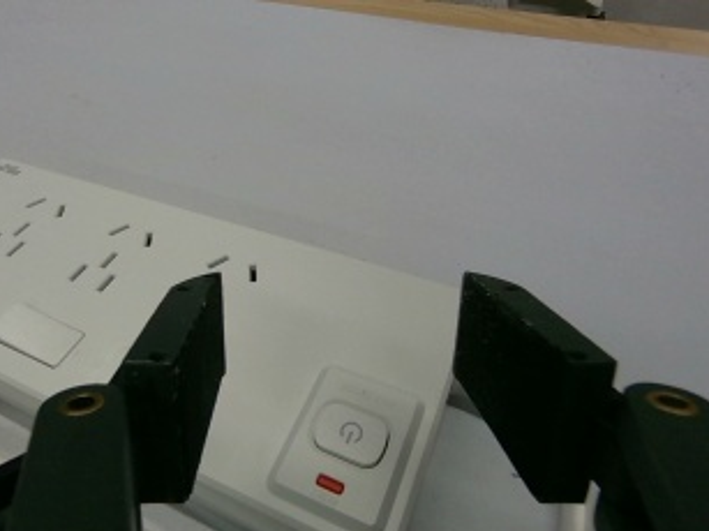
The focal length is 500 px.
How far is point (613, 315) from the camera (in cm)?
17.6
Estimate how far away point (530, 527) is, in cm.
13.4
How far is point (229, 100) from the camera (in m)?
0.29
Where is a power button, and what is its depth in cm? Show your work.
Pixel: (349, 432)
Edge pixels: (318, 420), (383, 449)
Size in the image = sqrt((383 - 318)^2 + (449 - 420)^2) = 71 px
Actual size: about 1.8 cm
Depth = focal length * actual size / size in the image = 500 * 1.8 / 71 = 12.7 cm
